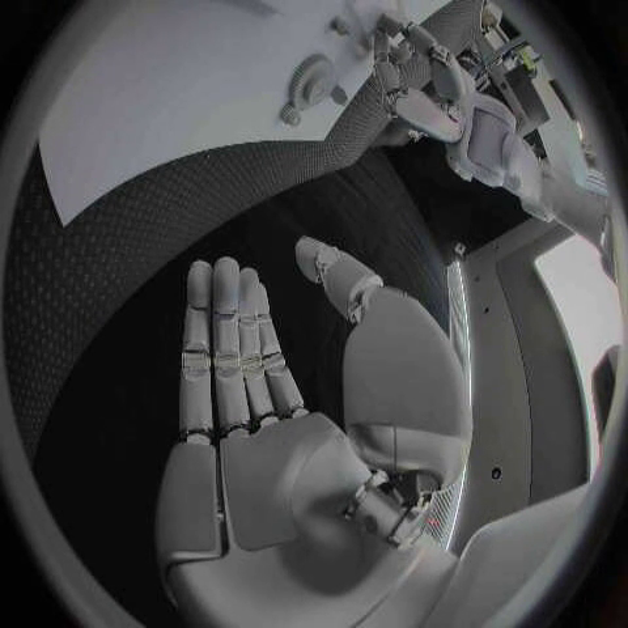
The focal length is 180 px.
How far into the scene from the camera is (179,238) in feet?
0.624

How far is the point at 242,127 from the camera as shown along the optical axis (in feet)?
0.448

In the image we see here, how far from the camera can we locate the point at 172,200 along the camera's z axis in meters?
0.135

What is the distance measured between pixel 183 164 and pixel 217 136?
0.038m

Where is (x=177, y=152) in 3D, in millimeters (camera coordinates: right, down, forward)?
(-109, -107, 99)

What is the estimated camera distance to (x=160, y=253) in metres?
0.171

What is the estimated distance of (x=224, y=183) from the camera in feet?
0.626

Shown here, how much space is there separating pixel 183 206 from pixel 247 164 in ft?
0.317

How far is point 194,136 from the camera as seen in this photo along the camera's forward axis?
0.102 metres

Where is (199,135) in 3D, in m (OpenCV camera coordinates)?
(-0.094, -0.122, 0.105)

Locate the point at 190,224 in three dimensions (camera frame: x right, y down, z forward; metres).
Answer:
(-0.155, -0.093, 0.191)

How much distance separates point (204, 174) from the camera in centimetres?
15.0

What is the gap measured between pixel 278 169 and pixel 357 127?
27.9cm

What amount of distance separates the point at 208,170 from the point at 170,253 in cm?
10.6

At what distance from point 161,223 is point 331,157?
0.454 m

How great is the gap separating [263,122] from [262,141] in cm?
3.3

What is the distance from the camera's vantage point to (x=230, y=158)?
0.165 meters

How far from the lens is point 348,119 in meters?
0.291
